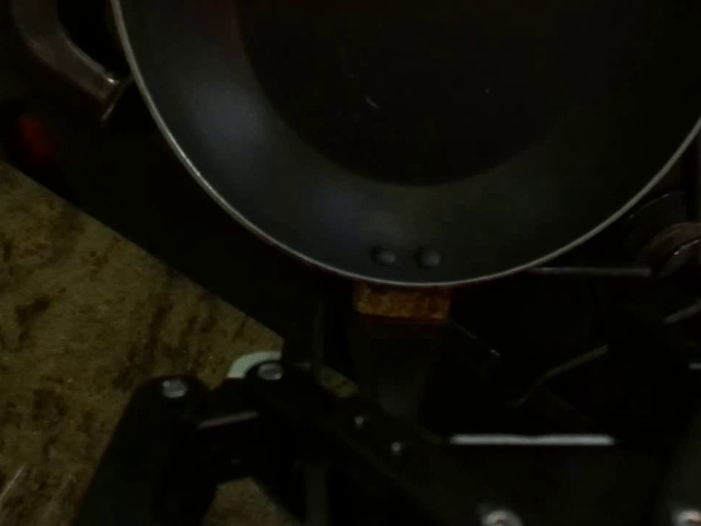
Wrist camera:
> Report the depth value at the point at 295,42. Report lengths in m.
0.203 m.
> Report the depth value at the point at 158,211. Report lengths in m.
0.282 m.
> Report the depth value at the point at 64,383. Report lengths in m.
0.324 m.
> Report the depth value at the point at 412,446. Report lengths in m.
0.086 m.
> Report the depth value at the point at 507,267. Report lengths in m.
0.197 m.
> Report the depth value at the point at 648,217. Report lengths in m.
0.291 m.
